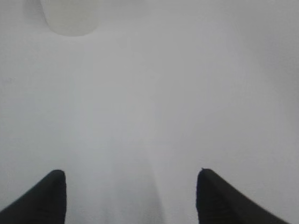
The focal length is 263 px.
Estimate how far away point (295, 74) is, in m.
0.274
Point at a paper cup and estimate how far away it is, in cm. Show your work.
Pixel: (69, 16)
Endpoints: (44, 18), (98, 18)
Apparent span = 98 - 44 = 54 px
Actual span ≈ 5.5 cm
Depth = focal length × actual span / apparent span = 263 × 5.5 / 54 = 26.8 cm
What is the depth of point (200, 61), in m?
0.277
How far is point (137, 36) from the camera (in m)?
0.296
